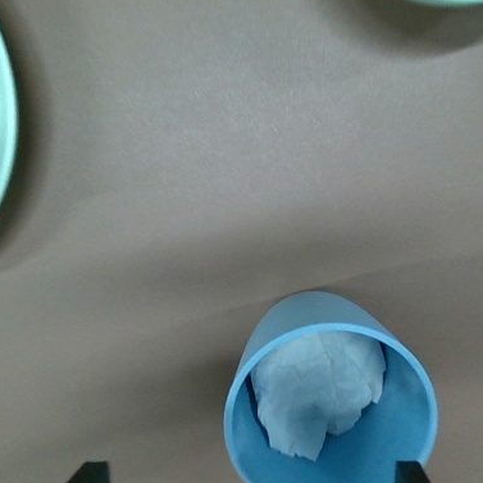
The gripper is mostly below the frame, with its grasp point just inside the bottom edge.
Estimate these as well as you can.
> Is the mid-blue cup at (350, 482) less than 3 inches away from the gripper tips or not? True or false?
True
